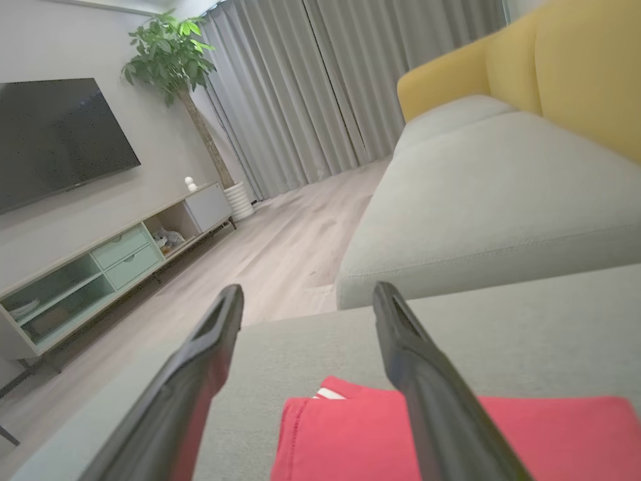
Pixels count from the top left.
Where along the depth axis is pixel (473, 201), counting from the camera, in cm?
62.8 centimeters.
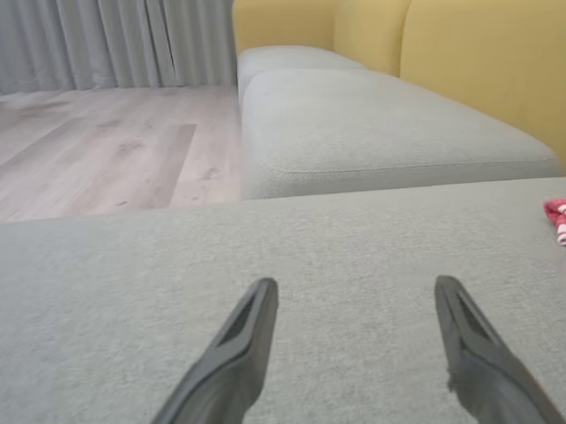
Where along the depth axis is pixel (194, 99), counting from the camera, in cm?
297.5 centimeters.
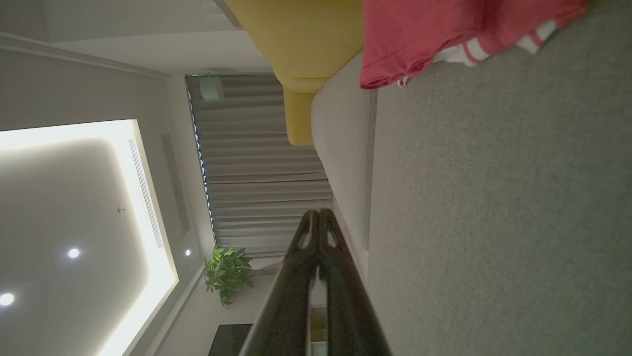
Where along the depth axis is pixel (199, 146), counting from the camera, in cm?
361.6 centimeters.
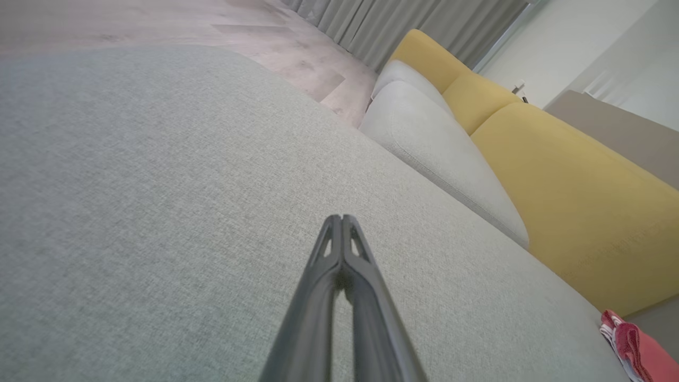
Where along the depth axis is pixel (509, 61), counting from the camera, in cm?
242.1 centimeters.
